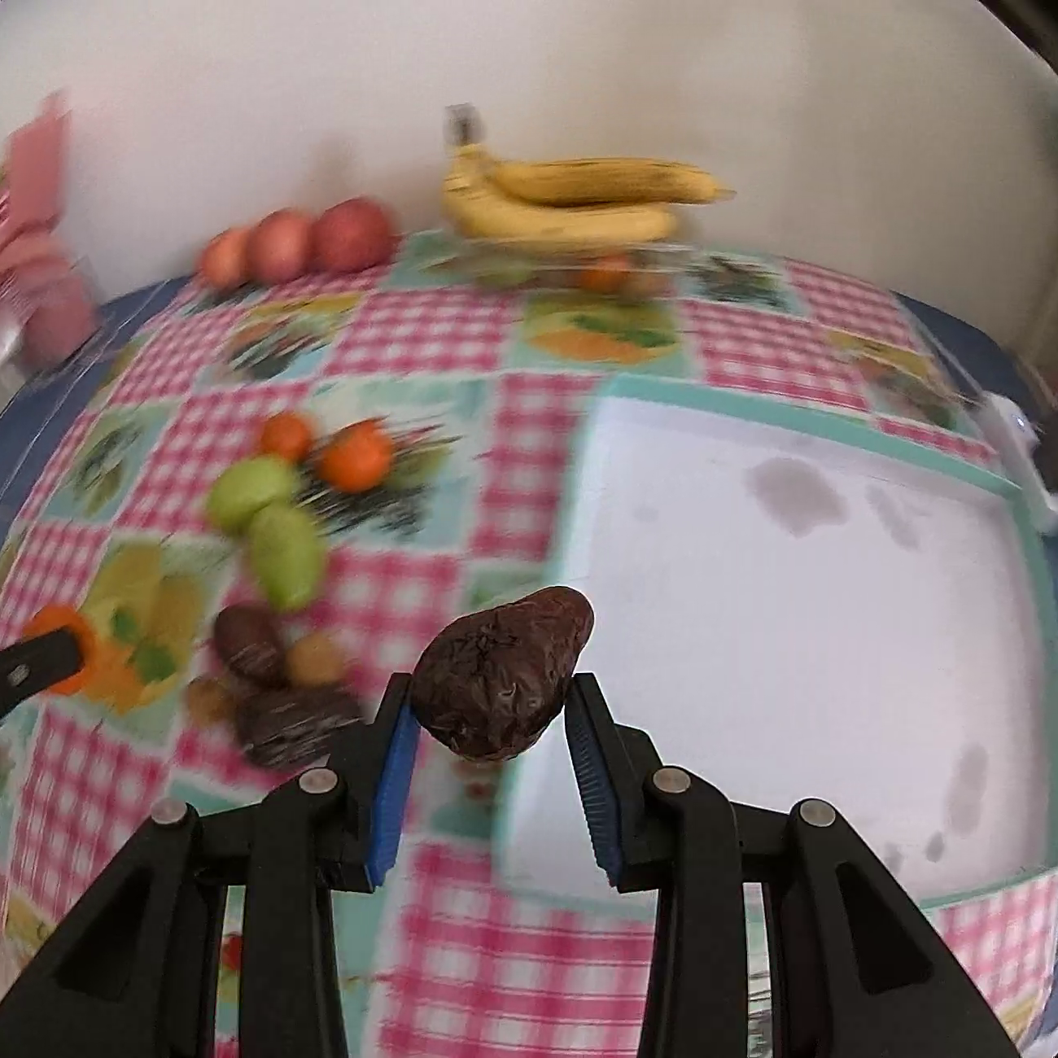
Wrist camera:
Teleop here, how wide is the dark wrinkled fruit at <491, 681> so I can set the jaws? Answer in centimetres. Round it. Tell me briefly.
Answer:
Something like 3 cm.
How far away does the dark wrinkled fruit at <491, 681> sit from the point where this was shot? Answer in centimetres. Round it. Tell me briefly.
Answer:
About 10 cm from the camera.
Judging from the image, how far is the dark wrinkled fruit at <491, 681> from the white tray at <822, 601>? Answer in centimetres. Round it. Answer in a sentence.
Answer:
I'd say 18 cm.
